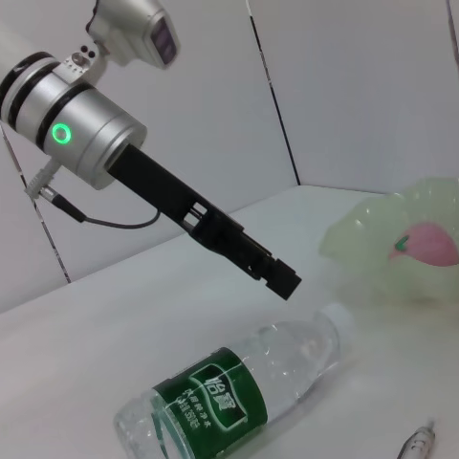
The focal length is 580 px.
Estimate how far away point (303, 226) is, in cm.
79.6
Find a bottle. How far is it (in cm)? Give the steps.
Location: (203, 410)
Endpoints: (219, 350), (261, 425)
Apparent size = sqrt((261 - 219)^2 + (425 - 350)^2) = 86 px
Physical size ≈ 5.7 cm
Distance = focal length * physical size / apparent size = 580 * 5.7 / 86 = 38.4 cm
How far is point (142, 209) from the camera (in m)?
0.892
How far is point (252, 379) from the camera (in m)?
0.380
